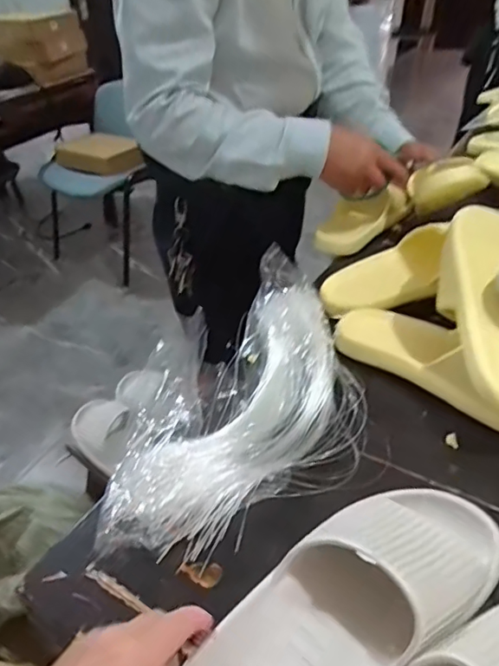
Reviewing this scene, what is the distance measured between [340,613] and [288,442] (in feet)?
0.53

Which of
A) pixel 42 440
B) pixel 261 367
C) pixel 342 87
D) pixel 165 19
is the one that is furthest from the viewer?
pixel 42 440

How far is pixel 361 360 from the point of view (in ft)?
1.94

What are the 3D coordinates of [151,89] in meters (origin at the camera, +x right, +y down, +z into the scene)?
(-0.141, -0.345, 0.756)

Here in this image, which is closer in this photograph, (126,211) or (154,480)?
(154,480)

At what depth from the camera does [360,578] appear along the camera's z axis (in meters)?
0.37

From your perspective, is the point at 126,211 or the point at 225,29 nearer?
the point at 225,29

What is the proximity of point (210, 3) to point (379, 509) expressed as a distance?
2.261ft

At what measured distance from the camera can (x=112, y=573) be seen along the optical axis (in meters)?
0.40

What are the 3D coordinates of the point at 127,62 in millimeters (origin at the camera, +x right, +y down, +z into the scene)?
(-177, -389, 766)

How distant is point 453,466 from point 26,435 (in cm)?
184.8

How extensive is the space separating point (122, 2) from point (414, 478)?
28.05 inches

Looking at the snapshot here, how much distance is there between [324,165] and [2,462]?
139.2cm

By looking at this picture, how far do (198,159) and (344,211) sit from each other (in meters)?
0.28

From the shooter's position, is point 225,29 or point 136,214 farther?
point 136,214

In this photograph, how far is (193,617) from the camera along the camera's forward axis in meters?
0.33

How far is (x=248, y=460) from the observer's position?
472mm

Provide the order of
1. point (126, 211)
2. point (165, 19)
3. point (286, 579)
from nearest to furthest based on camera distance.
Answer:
point (286, 579) < point (165, 19) < point (126, 211)

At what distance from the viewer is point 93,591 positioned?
39.1 cm

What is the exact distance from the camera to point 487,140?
45.48 inches

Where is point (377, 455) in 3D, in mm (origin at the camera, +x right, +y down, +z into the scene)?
(120, 117, 504)

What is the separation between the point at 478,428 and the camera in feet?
1.76

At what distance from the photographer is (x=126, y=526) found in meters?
0.41
